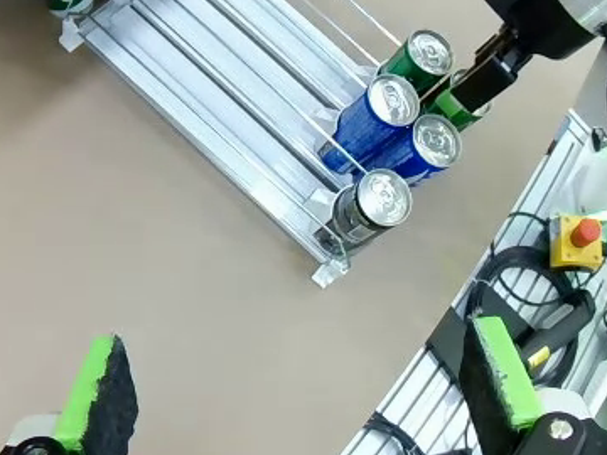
[request] What's the minimum gripper opening that fits around the green can at (422,59)? A rough figure will do.
[reply] 5 centimetres
[request] What distance is there between the green can at (422,59) and the can rack at (241,42)? A rough figure will do.
[reply] 21 centimetres
